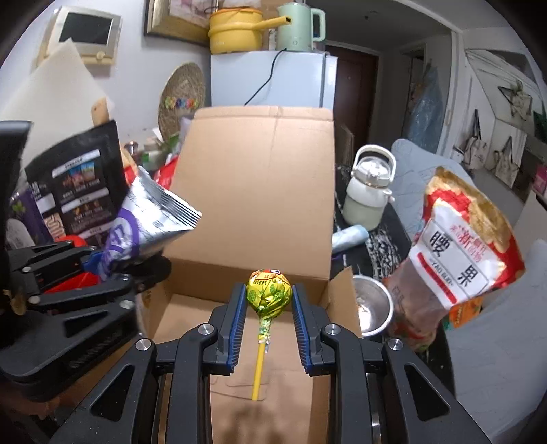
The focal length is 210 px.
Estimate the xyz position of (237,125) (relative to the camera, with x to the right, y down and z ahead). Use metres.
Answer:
(-0.049, -0.163, 0.288)

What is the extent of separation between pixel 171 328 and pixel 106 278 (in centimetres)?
19.1

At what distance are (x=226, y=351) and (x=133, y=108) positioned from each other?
66.5cm

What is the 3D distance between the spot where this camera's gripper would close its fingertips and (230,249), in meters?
0.137

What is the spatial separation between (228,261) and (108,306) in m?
0.180

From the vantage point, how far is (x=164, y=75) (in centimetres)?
50.3

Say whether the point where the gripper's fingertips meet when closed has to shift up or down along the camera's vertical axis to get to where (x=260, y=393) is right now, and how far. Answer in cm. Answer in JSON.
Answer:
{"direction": "down", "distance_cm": 15.9}

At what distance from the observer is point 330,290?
9.18 inches

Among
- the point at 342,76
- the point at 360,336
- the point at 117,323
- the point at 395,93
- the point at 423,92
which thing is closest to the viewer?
the point at 117,323

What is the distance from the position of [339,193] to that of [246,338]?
1.620ft

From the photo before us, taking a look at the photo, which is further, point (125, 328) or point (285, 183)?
point (285, 183)

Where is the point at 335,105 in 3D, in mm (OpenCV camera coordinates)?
(1107, -2153, 2934)

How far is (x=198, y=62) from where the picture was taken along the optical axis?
0.653 metres

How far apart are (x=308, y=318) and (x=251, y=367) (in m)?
0.201

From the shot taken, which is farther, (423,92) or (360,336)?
(423,92)

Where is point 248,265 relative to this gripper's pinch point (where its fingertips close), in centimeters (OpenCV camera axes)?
(-2.7, 0.2, 12.3)

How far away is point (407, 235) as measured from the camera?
46.4 centimetres

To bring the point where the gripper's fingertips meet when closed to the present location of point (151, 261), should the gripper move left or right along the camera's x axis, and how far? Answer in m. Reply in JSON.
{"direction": "left", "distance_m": 0.082}

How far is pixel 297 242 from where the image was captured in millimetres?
252

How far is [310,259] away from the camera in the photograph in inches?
9.77

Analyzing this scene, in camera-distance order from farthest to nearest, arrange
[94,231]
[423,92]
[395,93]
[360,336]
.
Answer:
[395,93] > [423,92] > [94,231] > [360,336]

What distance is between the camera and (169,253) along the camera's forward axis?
0.851ft

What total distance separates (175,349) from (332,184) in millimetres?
251

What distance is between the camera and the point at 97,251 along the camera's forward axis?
11.8 cm

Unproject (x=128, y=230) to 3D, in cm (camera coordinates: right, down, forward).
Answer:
(-8.6, -0.2, 10.8)

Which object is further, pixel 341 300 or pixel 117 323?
pixel 341 300

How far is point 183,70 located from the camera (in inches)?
14.13
